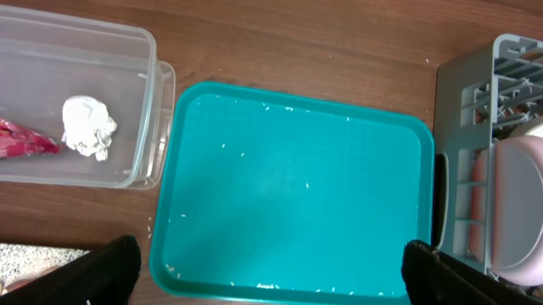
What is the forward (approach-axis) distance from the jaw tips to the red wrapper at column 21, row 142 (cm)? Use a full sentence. The red wrapper at column 21, row 142 lies ahead of the gripper tips, along the gripper axis, by 24.4 cm.
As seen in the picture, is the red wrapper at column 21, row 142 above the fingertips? Yes.
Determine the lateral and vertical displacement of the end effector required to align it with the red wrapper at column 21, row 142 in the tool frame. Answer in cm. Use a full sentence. The gripper should go 31.7 cm to the left and 6.8 cm down.
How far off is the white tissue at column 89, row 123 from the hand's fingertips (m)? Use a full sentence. Measured at the fingertips, my distance to the white tissue at column 89, row 123 is 0.353 m.
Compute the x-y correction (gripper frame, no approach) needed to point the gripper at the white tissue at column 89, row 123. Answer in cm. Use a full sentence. It's 23.4 cm to the left and 4.7 cm down in the gripper's frame.
